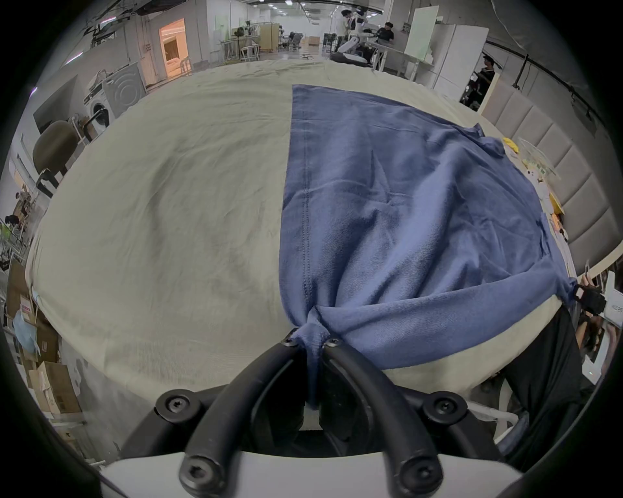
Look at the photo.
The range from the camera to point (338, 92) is 27.8 cm.
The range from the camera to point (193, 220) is 14.1 cm.
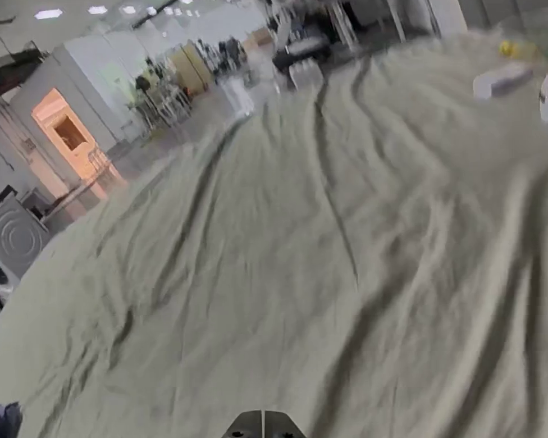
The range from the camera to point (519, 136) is 34.1 cm.
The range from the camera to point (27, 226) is 228.9 cm.
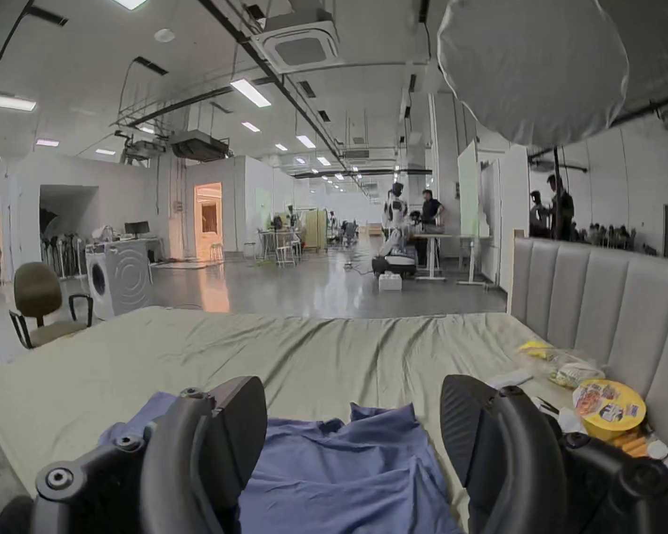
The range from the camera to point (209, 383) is 63.2 cm.
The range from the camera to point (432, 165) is 555.7 cm.
